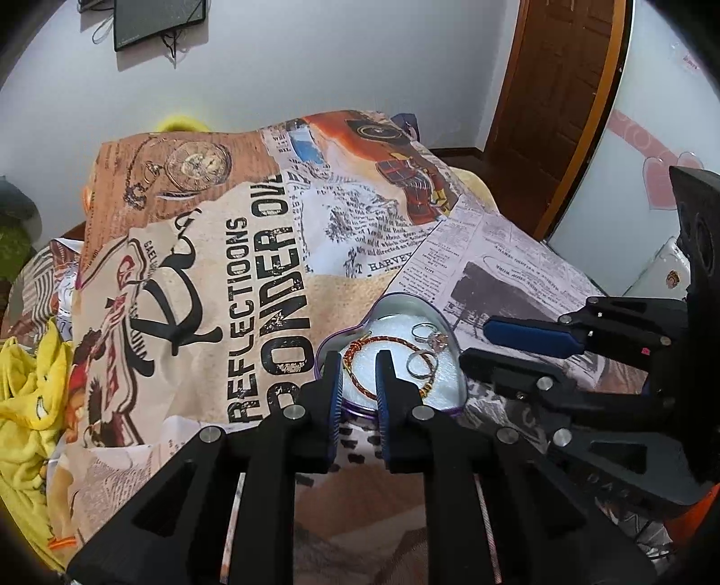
**Question:** closer to camera: pixel (382, 194) or pixel (303, 231)?
**Answer:** Pixel (303, 231).

**Question:** Depth reading at pixel (584, 294)?
**Answer:** 264 mm.

**Question:** Which lies at the greater depth: pixel (155, 263) or pixel (556, 221)?
**Answer:** Pixel (556, 221).

**Question:** In terms of distance from the camera, by what margin does pixel (365, 160) exceed pixel (367, 427)?
**Answer:** 333 mm.

**Question:** I need the actual distance from pixel (367, 427) to pixel (556, 221), not the on-screen one.
**Answer:** 1284 mm.

**Question:** need distance pixel (303, 231) to pixel (365, 160)
**Answer:** 310 mm.

